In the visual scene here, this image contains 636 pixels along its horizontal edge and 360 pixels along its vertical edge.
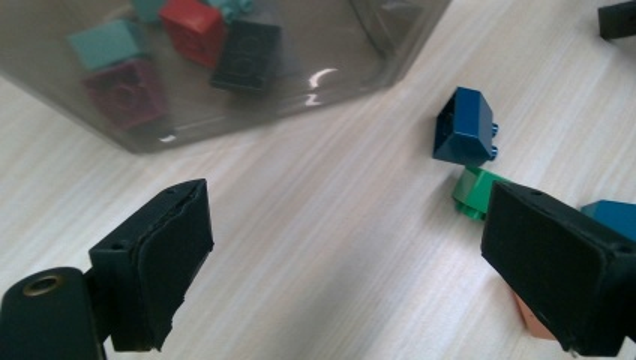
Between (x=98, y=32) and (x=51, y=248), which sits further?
(x=51, y=248)

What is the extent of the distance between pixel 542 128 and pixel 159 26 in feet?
0.746

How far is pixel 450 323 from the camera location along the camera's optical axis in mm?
167

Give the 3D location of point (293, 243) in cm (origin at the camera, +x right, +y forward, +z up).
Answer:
(-1.4, 18.0, -3.5)

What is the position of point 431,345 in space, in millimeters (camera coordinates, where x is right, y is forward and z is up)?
(57, 163, -84)

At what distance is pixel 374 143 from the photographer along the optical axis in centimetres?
20.5

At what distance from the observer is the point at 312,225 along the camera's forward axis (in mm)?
184

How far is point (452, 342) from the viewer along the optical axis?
16.4cm

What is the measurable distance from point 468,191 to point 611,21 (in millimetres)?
188

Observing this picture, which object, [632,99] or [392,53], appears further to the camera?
[632,99]

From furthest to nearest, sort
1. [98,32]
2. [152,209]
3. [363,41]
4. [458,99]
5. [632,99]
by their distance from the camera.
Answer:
[632,99]
[458,99]
[363,41]
[98,32]
[152,209]

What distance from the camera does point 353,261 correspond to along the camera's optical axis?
178mm

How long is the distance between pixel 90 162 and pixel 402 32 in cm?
19.2

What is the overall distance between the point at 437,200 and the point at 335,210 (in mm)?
61

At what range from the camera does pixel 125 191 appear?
0.617 ft

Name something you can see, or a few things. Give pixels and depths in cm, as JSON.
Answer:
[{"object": "blue brick", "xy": [464, 126], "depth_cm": 17.5}, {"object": "green brick", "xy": [474, 192], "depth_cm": 16.2}]

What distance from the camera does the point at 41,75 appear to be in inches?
4.58

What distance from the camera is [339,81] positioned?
0.189 m
